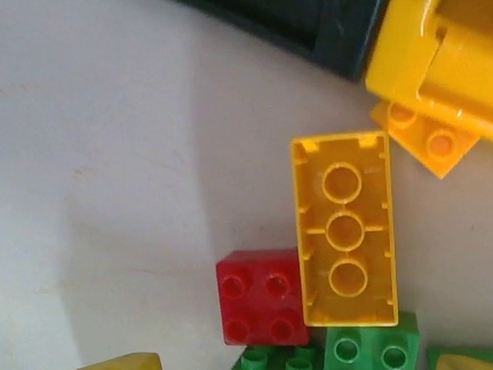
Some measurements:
Taking horizontal pixel position as a number rising toward the right, does the upside-down yellow brick located at (344,227) score lower than the red brick located at (261,297)?
Options: yes | no
Answer: no
Should the camera pan left to bring the upside-down yellow brick located at (344,227) to the centre of the shot?
Options: no | yes
Answer: no
